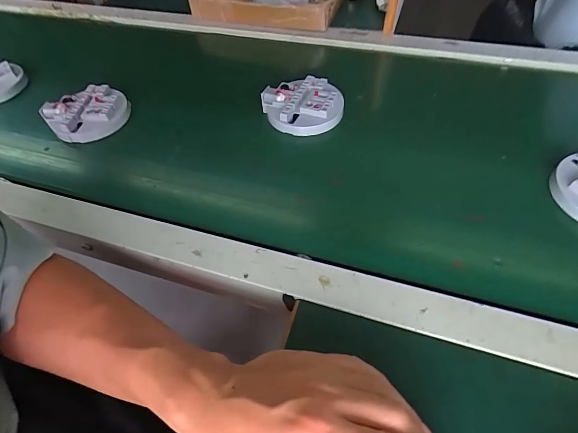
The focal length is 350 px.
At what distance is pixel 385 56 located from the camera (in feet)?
1.706

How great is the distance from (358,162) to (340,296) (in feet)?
1.829

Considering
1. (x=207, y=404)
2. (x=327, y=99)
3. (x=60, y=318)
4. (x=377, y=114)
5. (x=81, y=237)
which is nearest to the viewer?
(x=207, y=404)

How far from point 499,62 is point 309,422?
55.9cm

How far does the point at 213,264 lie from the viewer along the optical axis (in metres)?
0.336

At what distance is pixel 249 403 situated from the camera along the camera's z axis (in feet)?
0.726

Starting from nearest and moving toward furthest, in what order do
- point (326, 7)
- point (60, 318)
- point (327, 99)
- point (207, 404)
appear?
1. point (207, 404)
2. point (60, 318)
3. point (327, 99)
4. point (326, 7)

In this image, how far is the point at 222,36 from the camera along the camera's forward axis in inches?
24.55

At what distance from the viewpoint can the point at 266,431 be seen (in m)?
0.209

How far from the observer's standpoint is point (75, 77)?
879 mm

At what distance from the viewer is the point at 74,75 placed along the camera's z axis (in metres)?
0.877

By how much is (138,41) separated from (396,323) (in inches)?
27.47

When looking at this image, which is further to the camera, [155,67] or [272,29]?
[155,67]

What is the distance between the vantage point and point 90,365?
26.9 centimetres

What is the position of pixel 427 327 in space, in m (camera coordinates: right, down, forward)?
(0.115, 0.092, 0.288)

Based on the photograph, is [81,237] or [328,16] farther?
[328,16]

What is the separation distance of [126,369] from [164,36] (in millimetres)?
620

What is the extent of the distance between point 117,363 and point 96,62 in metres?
0.792

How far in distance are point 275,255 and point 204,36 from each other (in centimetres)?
50.1

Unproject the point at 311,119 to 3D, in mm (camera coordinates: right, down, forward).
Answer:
(29, -126, 452)

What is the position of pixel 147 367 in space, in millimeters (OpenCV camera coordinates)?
(-100, 107, 245)

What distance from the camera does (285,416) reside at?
20.8 cm

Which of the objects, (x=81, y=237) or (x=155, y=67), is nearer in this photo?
(x=81, y=237)
